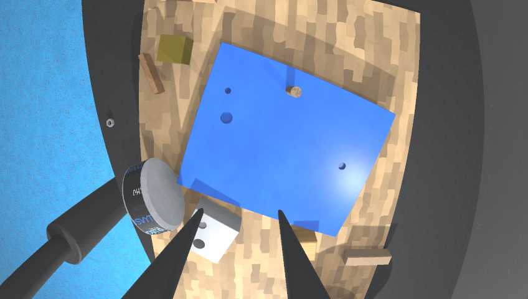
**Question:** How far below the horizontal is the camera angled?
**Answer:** 75 degrees.

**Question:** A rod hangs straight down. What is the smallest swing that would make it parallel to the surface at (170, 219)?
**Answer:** 0 degrees.

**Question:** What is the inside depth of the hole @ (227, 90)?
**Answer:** 0.8 cm.

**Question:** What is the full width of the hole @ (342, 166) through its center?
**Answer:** 0.9 cm.

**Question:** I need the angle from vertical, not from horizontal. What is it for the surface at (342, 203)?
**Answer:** 90 degrees.

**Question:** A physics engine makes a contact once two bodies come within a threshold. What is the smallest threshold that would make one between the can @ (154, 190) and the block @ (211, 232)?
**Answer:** 0.7 cm.

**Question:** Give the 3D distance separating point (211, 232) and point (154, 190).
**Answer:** 8.9 cm.

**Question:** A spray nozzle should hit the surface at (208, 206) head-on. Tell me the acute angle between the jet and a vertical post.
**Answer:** 90 degrees.

